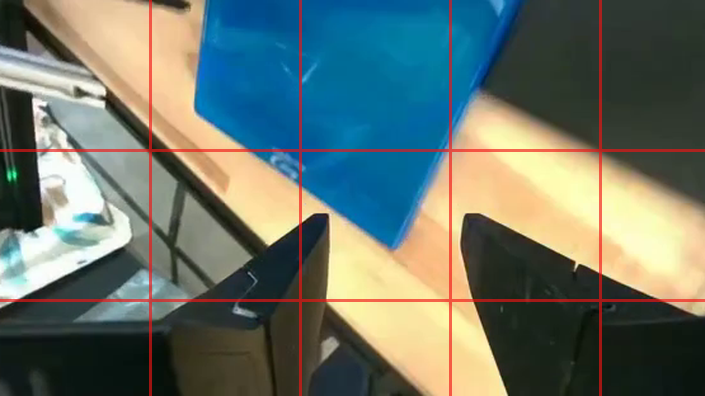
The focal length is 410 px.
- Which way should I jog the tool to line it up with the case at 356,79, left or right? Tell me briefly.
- Confirmed: left.
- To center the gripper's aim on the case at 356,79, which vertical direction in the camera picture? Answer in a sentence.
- Move up in the image.
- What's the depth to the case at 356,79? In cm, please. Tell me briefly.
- Looks like 17.0 centimetres.
